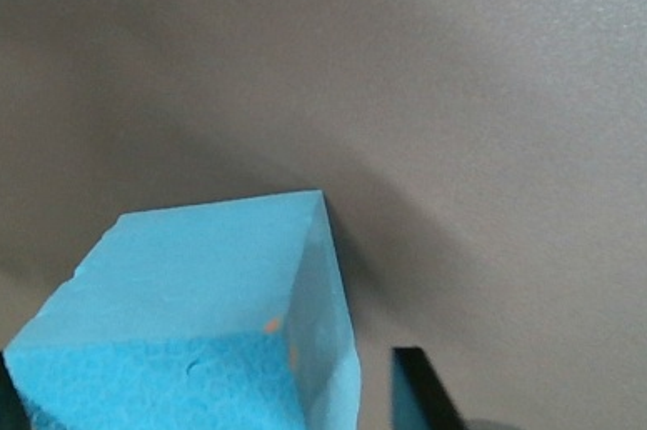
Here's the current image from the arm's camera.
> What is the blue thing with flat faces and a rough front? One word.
Block
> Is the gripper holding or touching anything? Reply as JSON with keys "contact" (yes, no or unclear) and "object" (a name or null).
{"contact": "unclear", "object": null}
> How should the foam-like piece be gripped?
Grip it gently by two opposite sides so it doesn't get dented.
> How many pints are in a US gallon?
8 pints
